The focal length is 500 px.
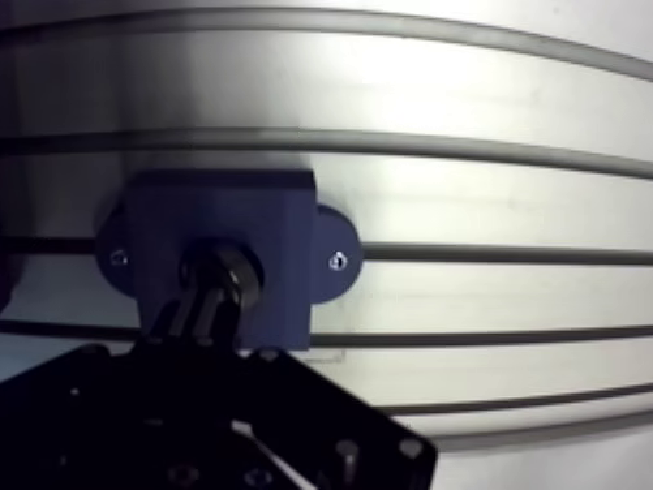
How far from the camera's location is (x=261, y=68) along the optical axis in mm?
187

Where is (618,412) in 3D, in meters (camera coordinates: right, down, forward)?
(0.208, 0.115, 0.294)

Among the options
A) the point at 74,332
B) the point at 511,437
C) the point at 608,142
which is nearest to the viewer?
the point at 608,142

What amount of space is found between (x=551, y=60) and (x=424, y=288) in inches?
4.82

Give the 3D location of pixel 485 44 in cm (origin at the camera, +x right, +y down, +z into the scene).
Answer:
(6.8, -8.4, 19.1)

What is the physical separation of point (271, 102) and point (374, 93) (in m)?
0.04

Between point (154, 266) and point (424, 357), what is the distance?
0.14 m

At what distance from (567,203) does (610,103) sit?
54mm

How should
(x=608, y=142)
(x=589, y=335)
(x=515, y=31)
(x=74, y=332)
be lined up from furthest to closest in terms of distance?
(x=589, y=335), (x=74, y=332), (x=608, y=142), (x=515, y=31)

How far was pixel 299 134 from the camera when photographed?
0.20m

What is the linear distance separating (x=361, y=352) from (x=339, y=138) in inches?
4.29

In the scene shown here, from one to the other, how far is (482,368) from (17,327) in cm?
26.0

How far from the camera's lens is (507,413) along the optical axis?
0.925 ft

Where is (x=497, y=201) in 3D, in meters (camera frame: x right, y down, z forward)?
(0.078, -0.020, 0.219)

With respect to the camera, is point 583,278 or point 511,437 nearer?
point 583,278

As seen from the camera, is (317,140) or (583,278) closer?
(317,140)

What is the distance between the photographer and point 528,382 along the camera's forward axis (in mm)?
270

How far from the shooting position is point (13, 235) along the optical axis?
0.685 ft

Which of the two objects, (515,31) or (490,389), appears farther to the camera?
(490,389)

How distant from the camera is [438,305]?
241mm

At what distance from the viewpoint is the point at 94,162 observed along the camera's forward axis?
0.20 m

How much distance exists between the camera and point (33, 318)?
0.23 metres

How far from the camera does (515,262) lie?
23.5 centimetres
